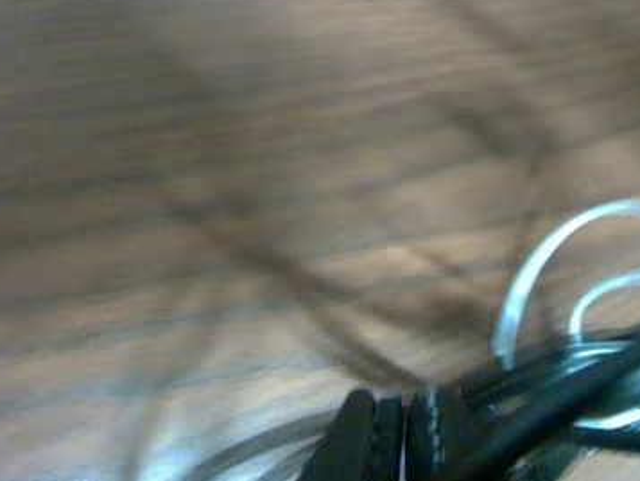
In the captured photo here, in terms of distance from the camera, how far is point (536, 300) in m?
0.21

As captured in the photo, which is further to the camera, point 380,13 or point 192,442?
point 380,13

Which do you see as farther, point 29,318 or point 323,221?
point 323,221

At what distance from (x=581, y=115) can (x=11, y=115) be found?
198 millimetres

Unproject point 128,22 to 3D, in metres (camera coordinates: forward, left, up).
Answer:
(0.176, 0.055, 0.064)

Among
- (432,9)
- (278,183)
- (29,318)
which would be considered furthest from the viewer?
(432,9)

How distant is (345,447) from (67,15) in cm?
15.2

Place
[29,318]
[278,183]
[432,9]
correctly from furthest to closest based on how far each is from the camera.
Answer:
[432,9], [278,183], [29,318]

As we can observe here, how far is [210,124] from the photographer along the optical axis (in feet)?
0.59

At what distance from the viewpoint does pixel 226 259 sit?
178mm

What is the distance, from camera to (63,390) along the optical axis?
163mm

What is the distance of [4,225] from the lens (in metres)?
0.16

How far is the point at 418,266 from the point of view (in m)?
0.20

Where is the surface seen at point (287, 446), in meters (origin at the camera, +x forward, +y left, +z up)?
(0.178, 0.009, -0.061)

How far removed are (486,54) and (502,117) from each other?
0.98 inches

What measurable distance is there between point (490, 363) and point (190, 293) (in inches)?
4.09

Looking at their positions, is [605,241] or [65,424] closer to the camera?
[65,424]

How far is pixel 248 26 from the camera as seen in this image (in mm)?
187

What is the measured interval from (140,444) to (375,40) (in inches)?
5.71

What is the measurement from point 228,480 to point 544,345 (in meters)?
0.12

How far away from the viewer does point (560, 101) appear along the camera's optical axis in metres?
0.22

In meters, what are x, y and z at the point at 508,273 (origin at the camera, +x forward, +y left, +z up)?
(0.207, -0.069, -0.012)

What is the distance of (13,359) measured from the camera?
161 mm
